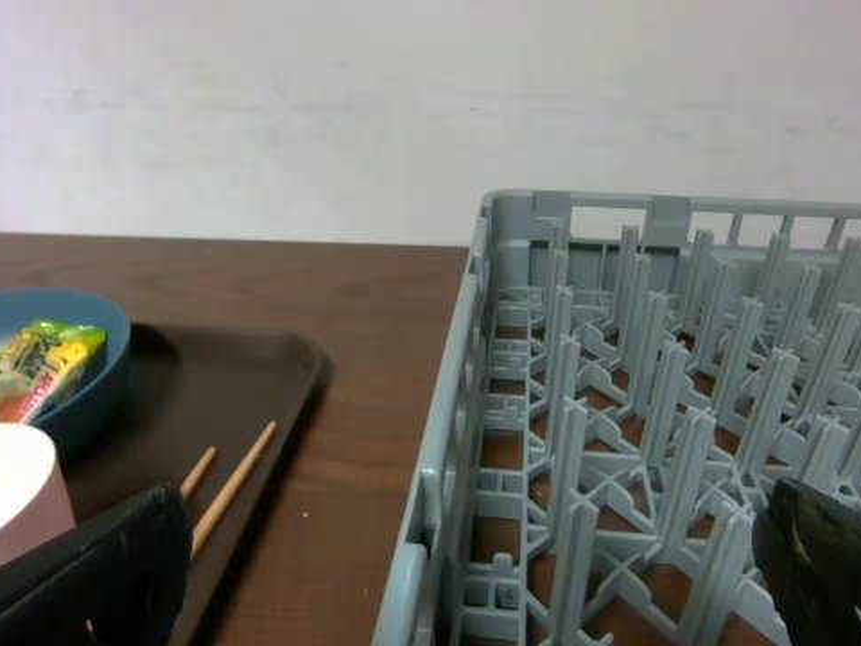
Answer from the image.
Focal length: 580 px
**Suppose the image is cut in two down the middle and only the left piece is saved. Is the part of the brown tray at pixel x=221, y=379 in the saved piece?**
yes

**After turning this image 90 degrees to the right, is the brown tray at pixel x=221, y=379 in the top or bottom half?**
top

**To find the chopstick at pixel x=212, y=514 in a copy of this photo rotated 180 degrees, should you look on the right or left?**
right

